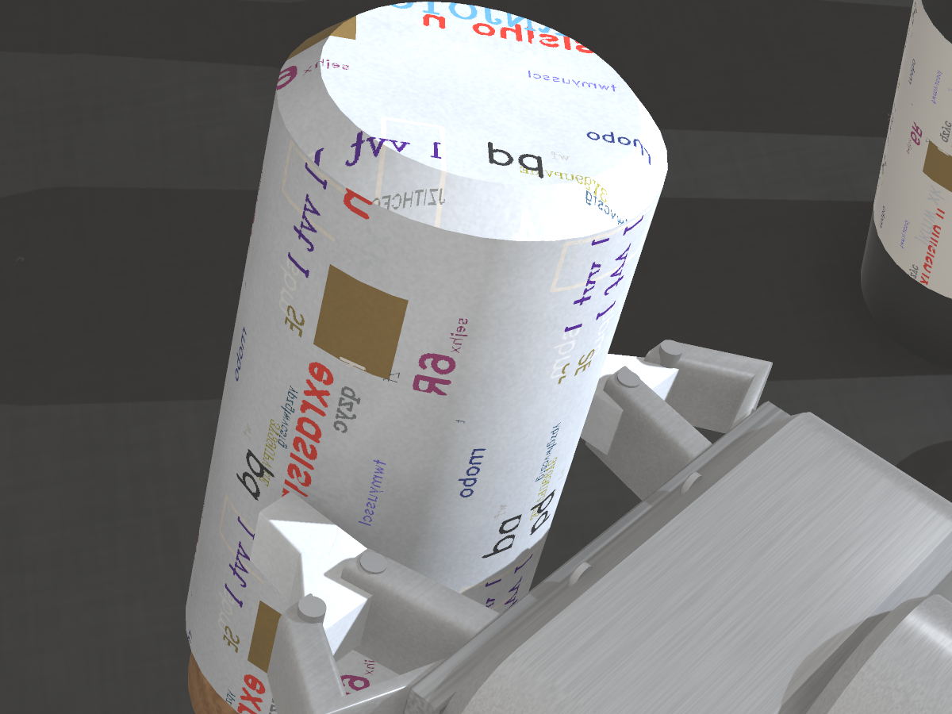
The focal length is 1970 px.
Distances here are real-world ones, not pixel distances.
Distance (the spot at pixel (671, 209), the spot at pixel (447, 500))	49.8 cm
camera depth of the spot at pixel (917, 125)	68.7 cm
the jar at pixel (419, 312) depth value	30.4 cm
